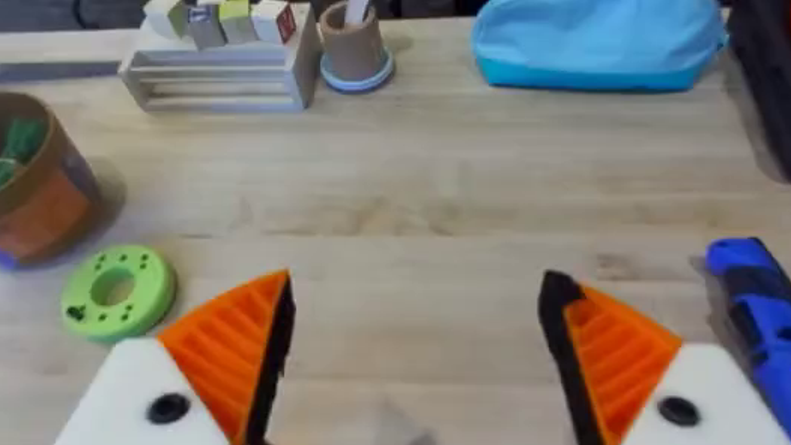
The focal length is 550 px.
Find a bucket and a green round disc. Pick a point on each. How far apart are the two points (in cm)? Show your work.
Bucket: at (21, 224), depth ≈ 44.9 cm
Green round disc: at (119, 290), depth ≈ 47.4 cm
Gap across the image ≈ 8.7 cm
Depth gap = 47.4 - 44.9 = 2.5 cm
Total distance = √(gap across the image² + depth gap²) = √(8.7² + 2.5²) = 9.1 cm
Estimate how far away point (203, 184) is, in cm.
53.8
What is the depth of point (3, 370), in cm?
44.8
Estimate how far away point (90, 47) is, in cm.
67.3
